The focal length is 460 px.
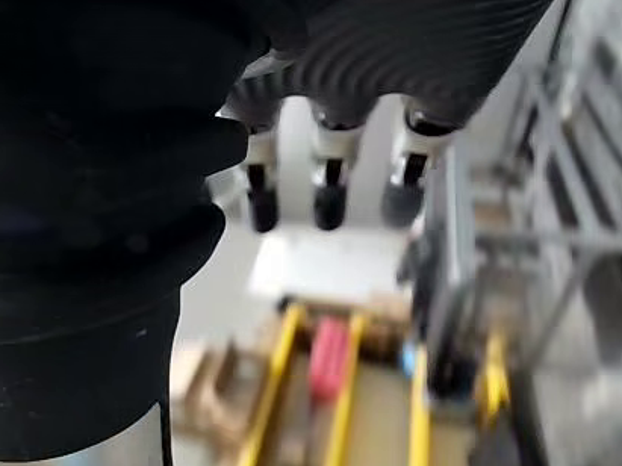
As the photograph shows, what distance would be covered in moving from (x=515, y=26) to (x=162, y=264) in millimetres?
62

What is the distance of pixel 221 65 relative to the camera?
0.182ft

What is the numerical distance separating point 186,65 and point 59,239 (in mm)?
24

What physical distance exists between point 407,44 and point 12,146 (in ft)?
0.191

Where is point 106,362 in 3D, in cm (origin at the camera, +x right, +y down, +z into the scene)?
(-2.7, 1.7, 5.9)

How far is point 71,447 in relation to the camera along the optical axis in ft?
0.199

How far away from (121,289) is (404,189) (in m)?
0.113

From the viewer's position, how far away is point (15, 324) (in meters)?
0.048

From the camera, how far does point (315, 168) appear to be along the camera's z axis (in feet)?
0.501

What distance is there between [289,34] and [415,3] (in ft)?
0.058

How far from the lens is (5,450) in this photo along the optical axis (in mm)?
57

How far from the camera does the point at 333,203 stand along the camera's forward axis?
18.0 cm

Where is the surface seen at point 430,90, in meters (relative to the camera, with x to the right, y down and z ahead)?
(0.022, -0.027, 0.092)

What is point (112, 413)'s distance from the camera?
0.063 metres

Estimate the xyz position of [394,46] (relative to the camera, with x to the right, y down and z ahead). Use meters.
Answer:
(0.013, -0.029, 0.076)

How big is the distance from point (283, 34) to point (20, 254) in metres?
0.041

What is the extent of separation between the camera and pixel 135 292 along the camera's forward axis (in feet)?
0.180

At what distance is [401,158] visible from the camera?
14.2 centimetres
